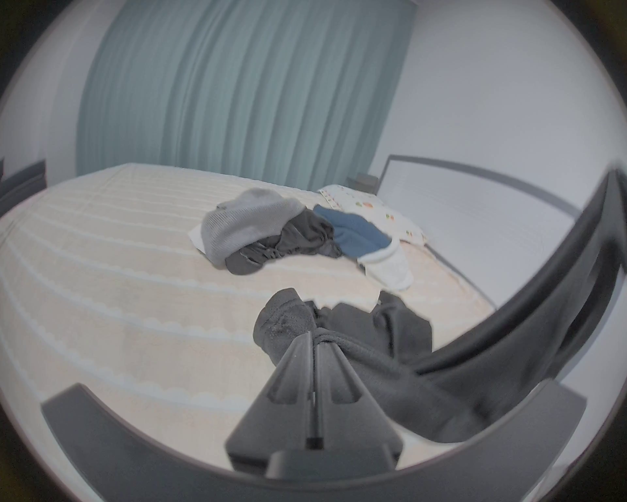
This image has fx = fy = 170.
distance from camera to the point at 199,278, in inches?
9.1 in
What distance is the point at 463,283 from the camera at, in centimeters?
50.6 cm
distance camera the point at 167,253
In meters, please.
0.248 m
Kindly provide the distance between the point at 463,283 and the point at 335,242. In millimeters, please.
542 mm
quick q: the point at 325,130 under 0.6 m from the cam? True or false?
false
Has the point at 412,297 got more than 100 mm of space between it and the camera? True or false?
true
